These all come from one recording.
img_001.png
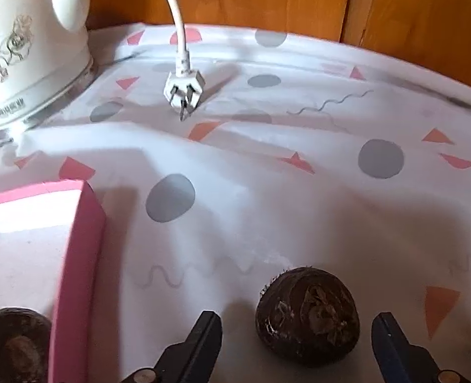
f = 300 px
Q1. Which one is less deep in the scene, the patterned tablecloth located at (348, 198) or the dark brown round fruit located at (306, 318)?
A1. the dark brown round fruit

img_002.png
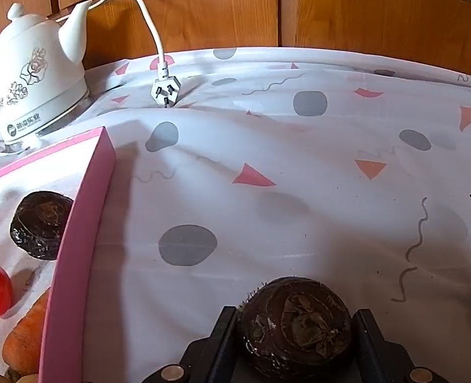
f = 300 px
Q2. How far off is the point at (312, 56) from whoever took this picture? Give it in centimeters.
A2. around 37.1 centimetres

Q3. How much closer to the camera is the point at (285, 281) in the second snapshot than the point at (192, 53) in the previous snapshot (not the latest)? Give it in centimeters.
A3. 18.8 centimetres

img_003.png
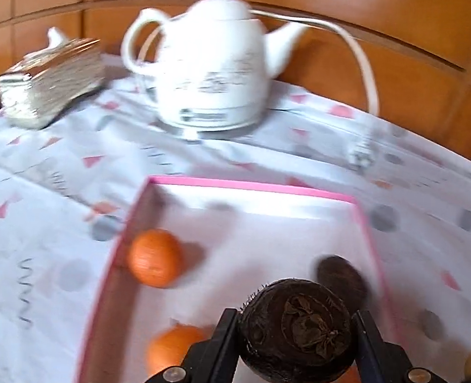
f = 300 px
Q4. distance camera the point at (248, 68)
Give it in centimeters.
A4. around 33.5 centimetres

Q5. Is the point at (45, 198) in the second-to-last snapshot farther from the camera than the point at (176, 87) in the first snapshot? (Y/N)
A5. N

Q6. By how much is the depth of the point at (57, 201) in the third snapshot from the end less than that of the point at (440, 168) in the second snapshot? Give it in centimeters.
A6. 4.4 centimetres

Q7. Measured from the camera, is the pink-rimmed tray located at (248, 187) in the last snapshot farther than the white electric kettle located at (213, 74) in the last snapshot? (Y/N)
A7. N

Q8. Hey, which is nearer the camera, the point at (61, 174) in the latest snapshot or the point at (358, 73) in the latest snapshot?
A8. the point at (61, 174) in the latest snapshot

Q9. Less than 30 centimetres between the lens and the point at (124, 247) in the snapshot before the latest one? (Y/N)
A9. Y

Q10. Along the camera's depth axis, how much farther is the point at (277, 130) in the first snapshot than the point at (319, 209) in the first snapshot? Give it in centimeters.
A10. around 3.5 centimetres

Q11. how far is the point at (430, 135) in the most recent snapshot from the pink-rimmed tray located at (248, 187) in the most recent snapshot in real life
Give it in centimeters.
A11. around 35.3 centimetres

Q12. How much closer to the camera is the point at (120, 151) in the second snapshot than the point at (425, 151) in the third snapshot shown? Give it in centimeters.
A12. 15.8 centimetres

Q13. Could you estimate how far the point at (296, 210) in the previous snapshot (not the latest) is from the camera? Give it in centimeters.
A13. around 17.0 centimetres

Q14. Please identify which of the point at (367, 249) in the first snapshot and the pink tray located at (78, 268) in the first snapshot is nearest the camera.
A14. the pink tray located at (78, 268) in the first snapshot

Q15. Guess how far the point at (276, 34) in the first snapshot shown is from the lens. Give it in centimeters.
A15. around 27.2 centimetres

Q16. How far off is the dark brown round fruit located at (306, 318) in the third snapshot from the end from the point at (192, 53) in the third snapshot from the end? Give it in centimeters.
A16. around 28.2 centimetres

